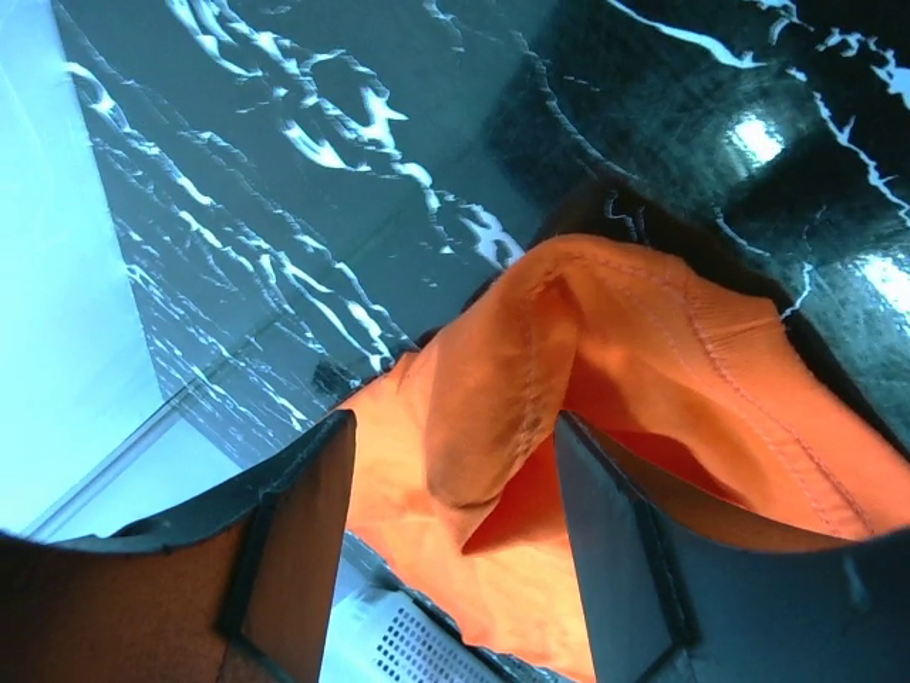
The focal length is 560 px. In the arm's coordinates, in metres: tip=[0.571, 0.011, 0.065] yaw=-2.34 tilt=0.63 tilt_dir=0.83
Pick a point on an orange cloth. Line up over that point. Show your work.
Orange cloth: pixel (599, 327)
Spot straight below the gripper: (454, 420)
Error right in the image ~ 0.020 m
Error up in the image ~ 0.012 m
Image right, in the arm's axes = (cos(yaw), sin(yaw)) = (cos(-2.34), sin(-2.34)) = (-0.696, -0.718)
Image up, in the arm's axes = (-sin(yaw), cos(yaw)) = (0.718, -0.696)
Move = error right * image right + error up * image up = 0.020 * (-0.696, -0.718) + 0.012 * (0.718, -0.696) = (-0.005, -0.023) m
Goal = tip + move = (0.571, 0.011) + (-0.005, -0.023) = (0.566, -0.012) m
Length of the move = sqrt((-0.005)**2 + (-0.023)**2) = 0.024 m
Lined up before moving (within 0.02 m)? 0.024 >= 0.02, so no
